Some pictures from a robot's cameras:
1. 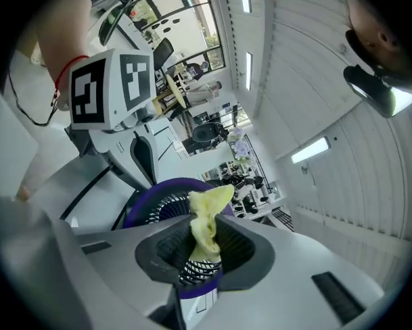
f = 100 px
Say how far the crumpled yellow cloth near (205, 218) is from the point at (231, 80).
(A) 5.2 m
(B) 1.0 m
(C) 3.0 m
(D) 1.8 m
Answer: A
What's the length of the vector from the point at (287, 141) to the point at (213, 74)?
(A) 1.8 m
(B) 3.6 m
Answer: B
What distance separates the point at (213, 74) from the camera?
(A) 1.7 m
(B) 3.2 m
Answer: B
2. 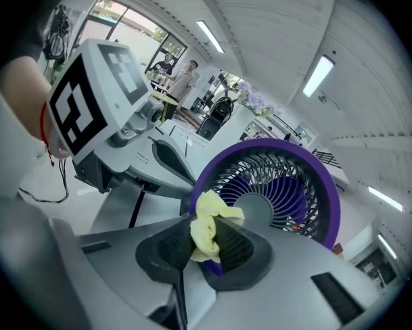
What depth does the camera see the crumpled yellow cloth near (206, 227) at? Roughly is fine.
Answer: 0.1 m
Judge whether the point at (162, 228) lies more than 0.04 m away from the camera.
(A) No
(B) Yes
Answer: B
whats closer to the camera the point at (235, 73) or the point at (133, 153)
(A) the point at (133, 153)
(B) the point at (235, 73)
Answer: A
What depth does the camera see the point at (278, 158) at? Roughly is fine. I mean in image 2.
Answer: 0.1 m
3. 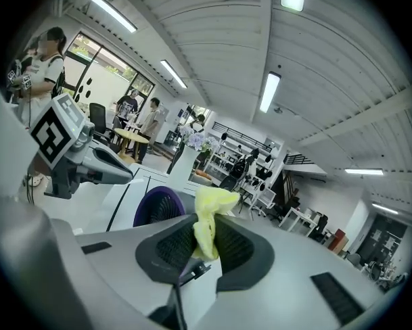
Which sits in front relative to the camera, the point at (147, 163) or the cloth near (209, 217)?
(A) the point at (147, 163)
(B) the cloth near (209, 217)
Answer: B
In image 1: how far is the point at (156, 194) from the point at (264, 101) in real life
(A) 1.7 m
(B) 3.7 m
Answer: B
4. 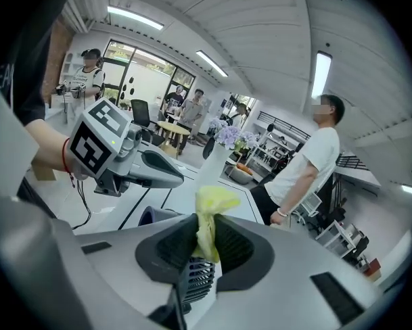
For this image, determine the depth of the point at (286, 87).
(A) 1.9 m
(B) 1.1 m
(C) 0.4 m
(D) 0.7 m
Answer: A
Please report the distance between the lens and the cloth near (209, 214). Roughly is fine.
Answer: 0.1 m
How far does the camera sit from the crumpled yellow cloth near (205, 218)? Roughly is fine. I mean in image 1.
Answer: 0.1 m
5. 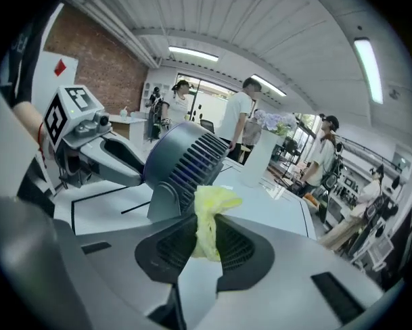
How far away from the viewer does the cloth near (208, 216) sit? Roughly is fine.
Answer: 0.1 m
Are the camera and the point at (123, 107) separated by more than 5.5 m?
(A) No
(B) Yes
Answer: A
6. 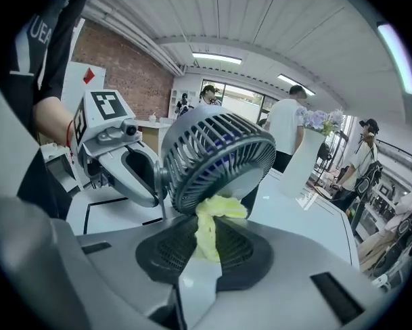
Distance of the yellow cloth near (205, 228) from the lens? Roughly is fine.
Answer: 0.1 m
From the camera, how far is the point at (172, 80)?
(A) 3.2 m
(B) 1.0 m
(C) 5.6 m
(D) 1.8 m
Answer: A
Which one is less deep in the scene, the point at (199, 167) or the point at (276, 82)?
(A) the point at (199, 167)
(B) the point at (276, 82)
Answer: A
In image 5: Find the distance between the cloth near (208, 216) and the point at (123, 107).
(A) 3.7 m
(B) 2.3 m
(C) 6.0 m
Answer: A
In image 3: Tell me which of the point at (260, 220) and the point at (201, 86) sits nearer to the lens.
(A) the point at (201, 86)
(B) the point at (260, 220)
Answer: B
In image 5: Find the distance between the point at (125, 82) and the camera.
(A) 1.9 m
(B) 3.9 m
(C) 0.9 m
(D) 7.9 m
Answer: A
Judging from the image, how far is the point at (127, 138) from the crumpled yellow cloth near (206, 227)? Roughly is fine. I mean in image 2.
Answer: 0.1 m
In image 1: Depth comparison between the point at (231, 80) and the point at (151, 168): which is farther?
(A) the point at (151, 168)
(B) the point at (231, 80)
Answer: B
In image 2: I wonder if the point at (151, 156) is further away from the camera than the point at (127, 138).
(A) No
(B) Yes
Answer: B
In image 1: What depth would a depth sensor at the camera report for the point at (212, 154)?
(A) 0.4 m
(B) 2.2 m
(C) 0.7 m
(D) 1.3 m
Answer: A
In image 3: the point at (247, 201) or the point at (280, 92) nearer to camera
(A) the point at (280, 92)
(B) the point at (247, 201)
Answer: A
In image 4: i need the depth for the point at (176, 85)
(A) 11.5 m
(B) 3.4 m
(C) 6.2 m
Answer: B
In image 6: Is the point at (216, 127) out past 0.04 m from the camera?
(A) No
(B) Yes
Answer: B
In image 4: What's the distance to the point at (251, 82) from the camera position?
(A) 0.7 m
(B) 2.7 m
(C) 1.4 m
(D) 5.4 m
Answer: B
